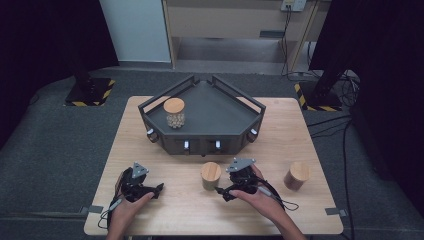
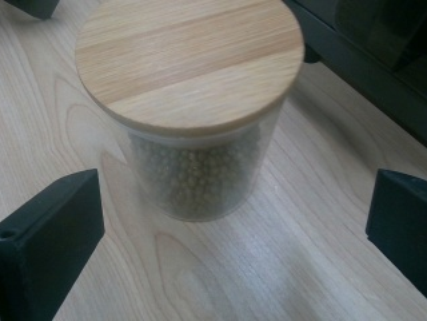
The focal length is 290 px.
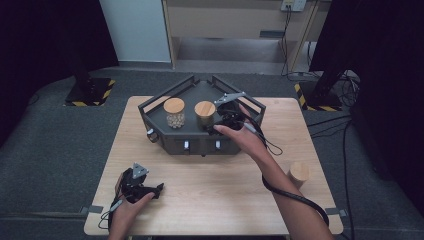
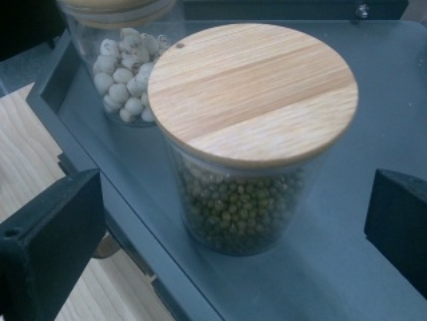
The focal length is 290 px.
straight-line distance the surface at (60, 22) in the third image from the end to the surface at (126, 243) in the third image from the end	160 millimetres
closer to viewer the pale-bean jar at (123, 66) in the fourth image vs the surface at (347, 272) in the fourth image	the surface at (347, 272) in the fourth image
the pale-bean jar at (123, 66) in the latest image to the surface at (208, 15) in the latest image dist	124 millimetres
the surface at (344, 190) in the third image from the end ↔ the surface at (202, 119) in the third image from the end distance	95 millimetres
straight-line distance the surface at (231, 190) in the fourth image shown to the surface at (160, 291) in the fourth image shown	78 millimetres
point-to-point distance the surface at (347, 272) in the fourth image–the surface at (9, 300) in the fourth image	134 millimetres
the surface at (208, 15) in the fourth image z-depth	251 millimetres
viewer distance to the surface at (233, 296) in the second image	114 millimetres
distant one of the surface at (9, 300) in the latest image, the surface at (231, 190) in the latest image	the surface at (231, 190) in the latest image
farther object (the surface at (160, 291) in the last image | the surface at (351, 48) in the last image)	the surface at (351, 48) in the last image
